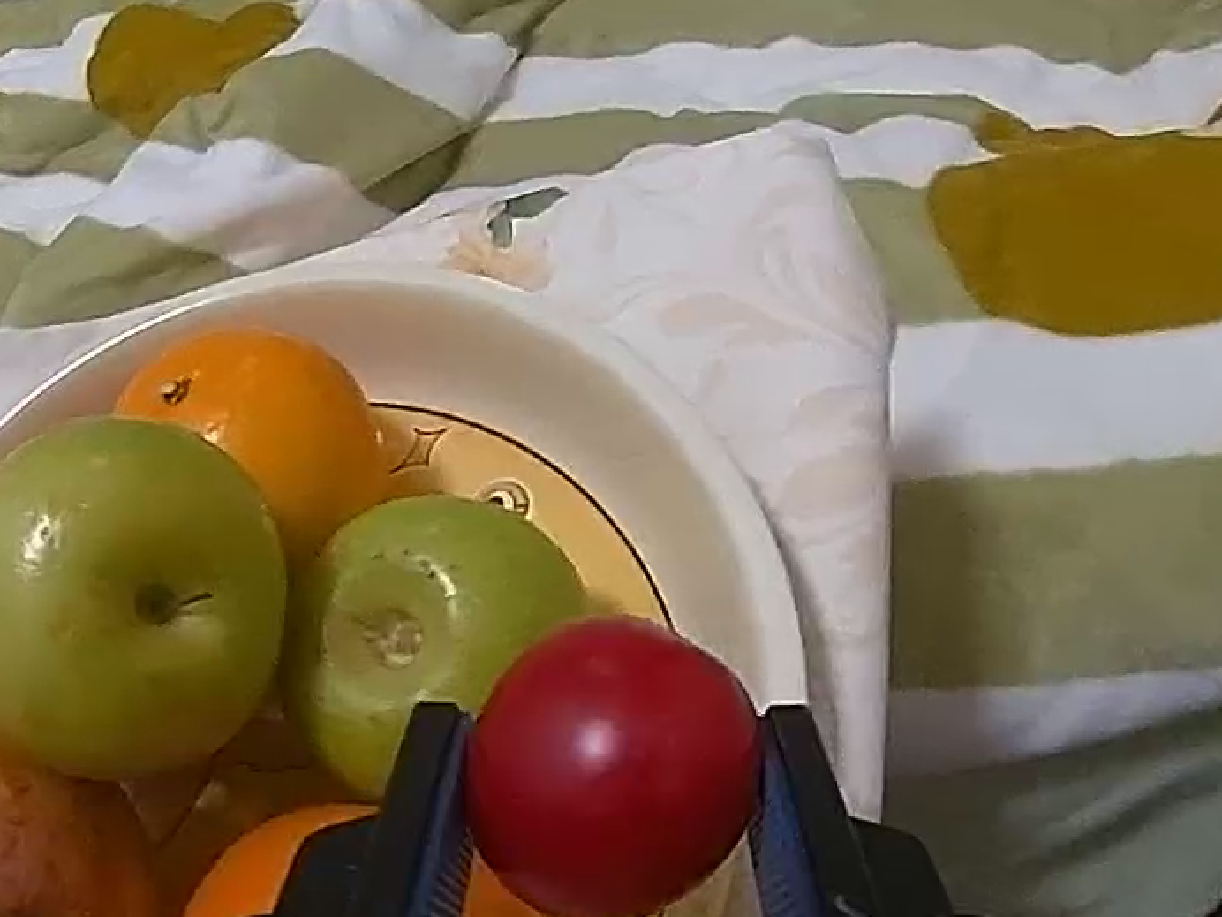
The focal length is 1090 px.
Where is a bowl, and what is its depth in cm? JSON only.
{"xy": [497, 398], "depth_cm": 22.1}
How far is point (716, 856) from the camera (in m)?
0.11
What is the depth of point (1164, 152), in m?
0.38
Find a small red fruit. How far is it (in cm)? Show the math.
Position in the image: (615, 741)
Opposite edges: (536, 905), (687, 641)
Size in pixels = √((687 - 536)² + (905 - 641)²) = 304 px
Real size ≈ 3.2 cm
Depth = focal length · real size / size in pixels = 1090 · 3.2 / 304 = 11.5 cm
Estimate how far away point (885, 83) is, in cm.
54.4
